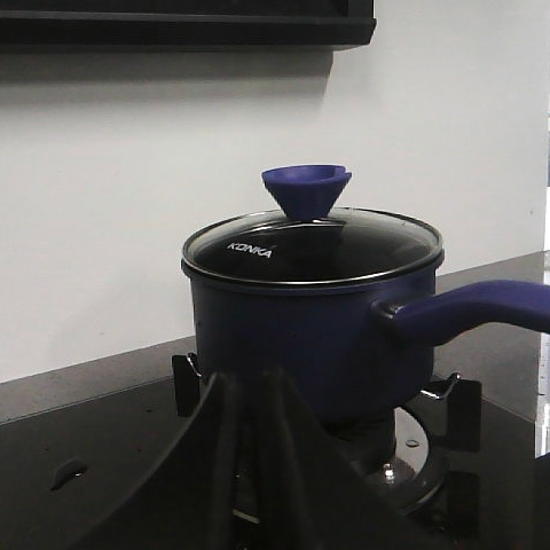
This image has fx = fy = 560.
How wide does the blue lid knob at (307,191) measure?
A) 0.081 meters B) 0.043 meters
Answer: B) 0.043 meters
